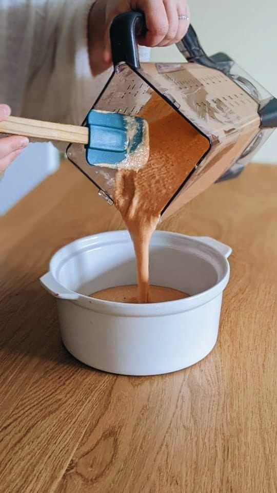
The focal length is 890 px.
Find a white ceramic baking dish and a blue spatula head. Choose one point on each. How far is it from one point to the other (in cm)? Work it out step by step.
White ceramic baking dish: pixel (139, 322), depth ≈ 104.3 cm
Blue spatula head: pixel (116, 139), depth ≈ 106.4 cm
Offset across the image ≈ 21.7 cm
Depth offset = 106.4 - 104.3 = 2.1 cm
Total distance = √(offset across the image² + depth offset²) = √(21.7² + 2.1²) = 21.8 cm
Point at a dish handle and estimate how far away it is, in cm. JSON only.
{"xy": [215, 245], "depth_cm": 121.6}
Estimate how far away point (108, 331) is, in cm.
105.5
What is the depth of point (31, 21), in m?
1.394
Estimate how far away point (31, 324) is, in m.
1.185
